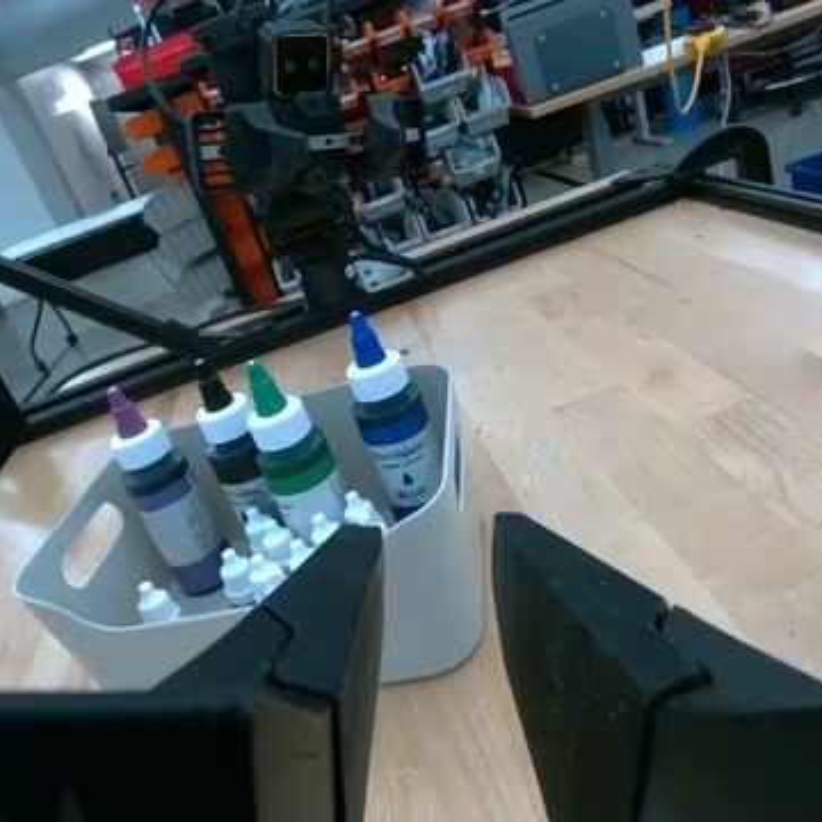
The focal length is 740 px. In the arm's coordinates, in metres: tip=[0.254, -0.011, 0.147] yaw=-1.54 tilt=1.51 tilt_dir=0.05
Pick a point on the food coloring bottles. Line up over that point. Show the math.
Food coloring bottles: at (295, 457)
Where the gripper would land: below the picture
Gap right in the picture ~ -0.071 m
Gap up in the picture ~ 0.199 m
Picture right, in the arm's axes = (cos(yaw), sin(yaw)) = (cos(-1.54), sin(-1.54)) = (0.031, -1.000)
Picture up, in the arm's axes = (-sin(yaw), cos(yaw)) = (1.000, 0.031)
Move = gap right * picture right + gap up * picture up = -0.071 * (0.031, -1.000) + 0.199 * (1.000, 0.031) = (0.197, 0.077) m
Goal = tip + move = (0.254, -0.011) + (0.197, 0.077) = (0.451, 0.066) m
Length of the move = sqrt(0.197**2 + 0.077**2) = 0.212 m
Lined up already (within 0.02 m)? 0.212 >= 0.02, so no
